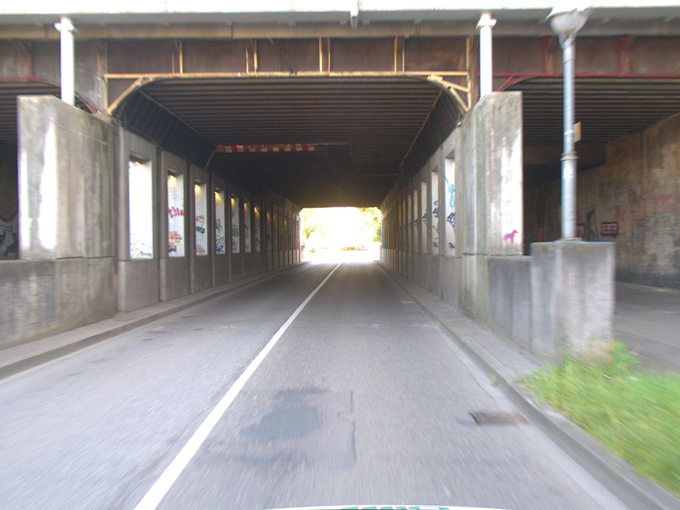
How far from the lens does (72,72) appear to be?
42.2 ft

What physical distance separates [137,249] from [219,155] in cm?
759

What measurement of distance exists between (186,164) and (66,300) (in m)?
9.15

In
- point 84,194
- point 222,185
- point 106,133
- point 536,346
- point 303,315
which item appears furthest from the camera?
point 222,185

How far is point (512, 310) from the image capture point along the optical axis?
32.1 ft

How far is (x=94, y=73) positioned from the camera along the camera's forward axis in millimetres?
14589

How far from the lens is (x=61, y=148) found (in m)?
11.7

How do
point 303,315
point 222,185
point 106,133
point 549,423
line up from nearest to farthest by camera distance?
point 549,423 → point 106,133 → point 303,315 → point 222,185

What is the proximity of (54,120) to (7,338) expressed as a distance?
12.1 ft

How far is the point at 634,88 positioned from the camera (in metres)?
15.6

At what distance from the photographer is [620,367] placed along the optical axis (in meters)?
7.06

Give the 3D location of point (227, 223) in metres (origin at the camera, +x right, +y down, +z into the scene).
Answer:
(-4.36, -1.15, 26.65)

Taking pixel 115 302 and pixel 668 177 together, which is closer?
pixel 115 302

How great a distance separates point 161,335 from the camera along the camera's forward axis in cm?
1252

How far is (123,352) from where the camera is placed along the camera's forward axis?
10.6m

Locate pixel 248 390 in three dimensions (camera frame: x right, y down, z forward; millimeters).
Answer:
(-990, 1403, 7483)

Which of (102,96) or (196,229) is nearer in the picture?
(102,96)

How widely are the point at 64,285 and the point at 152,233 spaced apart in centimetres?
532

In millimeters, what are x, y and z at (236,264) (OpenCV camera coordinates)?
(-4257, 381, 28500)

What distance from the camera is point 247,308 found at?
1713cm

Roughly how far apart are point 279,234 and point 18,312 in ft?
113

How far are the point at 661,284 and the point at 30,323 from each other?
16.3m

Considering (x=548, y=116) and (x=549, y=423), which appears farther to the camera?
(x=548, y=116)
